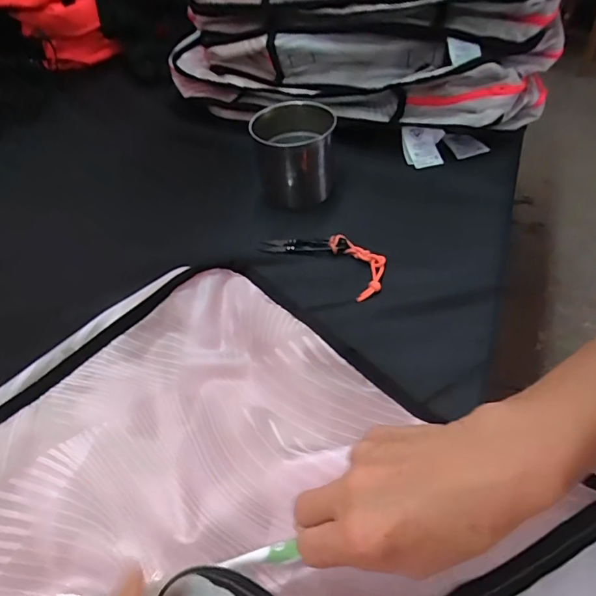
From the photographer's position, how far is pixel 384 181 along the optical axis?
0.607 metres

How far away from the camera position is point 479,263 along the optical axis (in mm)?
495

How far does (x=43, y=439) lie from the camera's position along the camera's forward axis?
329 mm

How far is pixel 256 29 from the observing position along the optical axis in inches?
26.60

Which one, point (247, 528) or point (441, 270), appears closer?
point (247, 528)

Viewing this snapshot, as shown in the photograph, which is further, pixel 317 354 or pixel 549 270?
pixel 549 270

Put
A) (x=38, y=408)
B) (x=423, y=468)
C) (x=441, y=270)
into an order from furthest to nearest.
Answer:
(x=441, y=270)
(x=38, y=408)
(x=423, y=468)

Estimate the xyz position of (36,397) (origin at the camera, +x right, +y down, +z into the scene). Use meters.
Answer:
(-0.194, 0.074, 0.342)

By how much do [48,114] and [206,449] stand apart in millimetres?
777

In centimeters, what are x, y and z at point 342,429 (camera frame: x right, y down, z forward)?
(3.3, 9.7, 33.9)

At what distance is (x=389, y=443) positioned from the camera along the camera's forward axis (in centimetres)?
25.1

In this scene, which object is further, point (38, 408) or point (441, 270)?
point (441, 270)

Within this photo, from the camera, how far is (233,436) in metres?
0.335

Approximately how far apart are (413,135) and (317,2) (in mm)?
233

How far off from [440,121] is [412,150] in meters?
0.049

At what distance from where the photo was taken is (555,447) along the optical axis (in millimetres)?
233

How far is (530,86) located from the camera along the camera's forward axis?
637 mm

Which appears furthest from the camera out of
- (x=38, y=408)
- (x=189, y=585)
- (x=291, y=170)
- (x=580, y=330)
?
(x=580, y=330)

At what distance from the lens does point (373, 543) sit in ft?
0.703

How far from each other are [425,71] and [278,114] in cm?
19.6

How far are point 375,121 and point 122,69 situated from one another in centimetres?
54.9

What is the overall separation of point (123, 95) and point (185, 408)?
0.728 metres

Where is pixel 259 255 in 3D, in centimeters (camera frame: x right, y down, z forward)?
(-4.4, -4.9, 53.3)
